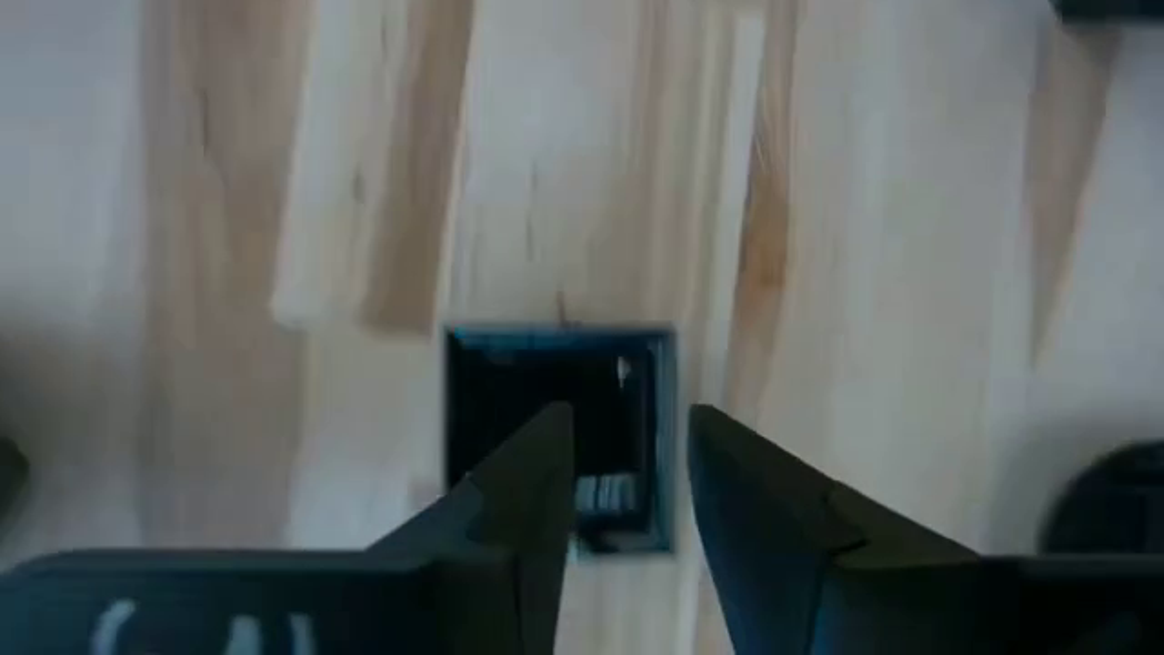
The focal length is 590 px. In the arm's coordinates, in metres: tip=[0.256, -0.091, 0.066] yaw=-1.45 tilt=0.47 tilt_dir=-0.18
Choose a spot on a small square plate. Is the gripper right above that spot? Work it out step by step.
Small square plate: at (517, 393)
Where the gripper would land: (593, 424)
Offset right in the picture ≈ -0.021 m
Offset up in the picture ≈ 0.009 m
Picture right, in the arm's axes = (cos(yaw), sin(yaw)) = (cos(-1.45), sin(-1.45)) = (0.121, -0.993)
Picture up, in the arm's axes = (-sin(yaw), cos(yaw)) = (0.993, 0.121)
Move = offset right × picture right + offset up × picture up = -0.021 × (0.121, -0.993) + 0.009 × (0.993, 0.121) = (0.006, 0.022) m
Goal = tip + move = (0.256, -0.091) + (0.006, 0.022) = (0.262, -0.069) m
Length of the move = √(0.006² + 0.022²) = 0.023 m
Lined up (within 0.02 m)? 0.023 ≥ 0.02, so no
